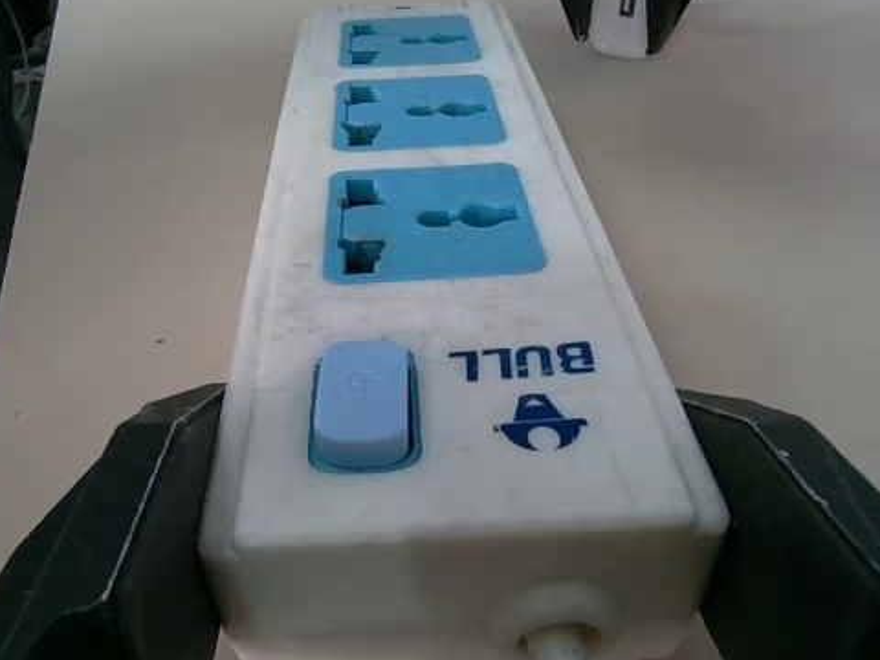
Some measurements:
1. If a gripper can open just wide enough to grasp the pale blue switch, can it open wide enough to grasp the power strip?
no
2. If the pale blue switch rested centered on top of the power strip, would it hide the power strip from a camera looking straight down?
no
